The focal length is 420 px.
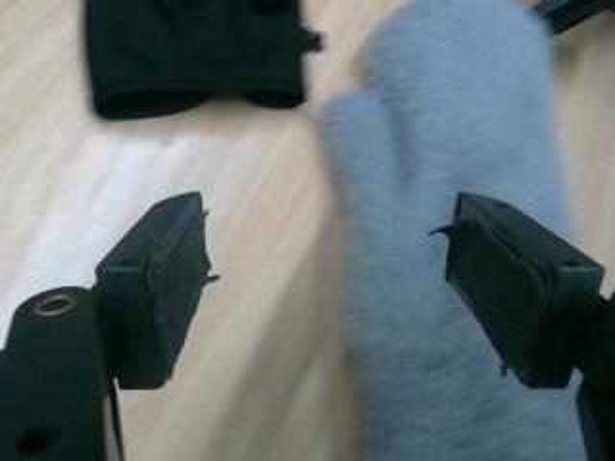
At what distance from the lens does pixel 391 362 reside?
0.143 meters

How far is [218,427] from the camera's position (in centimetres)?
13.9

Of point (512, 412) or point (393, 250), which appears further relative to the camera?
point (393, 250)

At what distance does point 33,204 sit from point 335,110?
129mm

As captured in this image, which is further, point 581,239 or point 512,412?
point 581,239

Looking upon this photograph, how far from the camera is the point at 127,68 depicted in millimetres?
164

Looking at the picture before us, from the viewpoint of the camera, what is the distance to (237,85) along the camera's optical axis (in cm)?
17.1

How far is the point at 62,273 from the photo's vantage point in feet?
0.484

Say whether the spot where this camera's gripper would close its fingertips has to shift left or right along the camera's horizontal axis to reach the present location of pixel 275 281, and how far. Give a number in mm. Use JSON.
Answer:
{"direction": "left", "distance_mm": 20}

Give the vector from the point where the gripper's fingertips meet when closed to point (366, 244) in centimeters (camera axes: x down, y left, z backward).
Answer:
(0.4, -1.5, -5.4)

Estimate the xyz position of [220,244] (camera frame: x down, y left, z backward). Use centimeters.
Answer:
(0.6, 3.4, -16.1)

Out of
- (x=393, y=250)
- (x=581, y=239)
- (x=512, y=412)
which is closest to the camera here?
(x=512, y=412)

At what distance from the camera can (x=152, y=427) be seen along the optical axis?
0.444 feet

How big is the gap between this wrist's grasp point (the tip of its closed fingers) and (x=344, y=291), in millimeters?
55

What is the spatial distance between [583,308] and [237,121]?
0.148 meters

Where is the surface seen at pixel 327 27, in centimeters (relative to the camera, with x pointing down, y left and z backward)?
(-10.3, -1.0, -21.1)

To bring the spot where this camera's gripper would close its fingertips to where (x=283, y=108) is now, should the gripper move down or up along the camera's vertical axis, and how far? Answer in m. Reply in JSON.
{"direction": "up", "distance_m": 0.057}

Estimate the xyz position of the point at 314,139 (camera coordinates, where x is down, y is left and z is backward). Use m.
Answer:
(-0.040, -0.003, -0.185)

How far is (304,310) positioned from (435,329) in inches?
1.86

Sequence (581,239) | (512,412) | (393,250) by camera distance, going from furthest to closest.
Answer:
(581,239) > (393,250) > (512,412)

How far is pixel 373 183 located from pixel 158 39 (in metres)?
0.108

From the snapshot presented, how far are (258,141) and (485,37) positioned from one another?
0.111m

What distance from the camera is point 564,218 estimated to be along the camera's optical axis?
18.6 centimetres

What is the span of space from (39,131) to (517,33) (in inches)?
8.42

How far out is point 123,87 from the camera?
160 mm

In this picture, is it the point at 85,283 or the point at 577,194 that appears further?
the point at 577,194

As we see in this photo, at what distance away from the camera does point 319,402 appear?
147 millimetres
